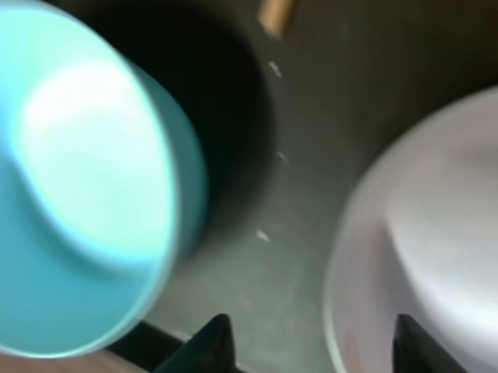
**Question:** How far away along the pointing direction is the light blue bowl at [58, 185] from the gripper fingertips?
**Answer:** The light blue bowl at [58, 185] is 9.7 centimetres ahead.

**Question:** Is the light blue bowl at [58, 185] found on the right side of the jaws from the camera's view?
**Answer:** no

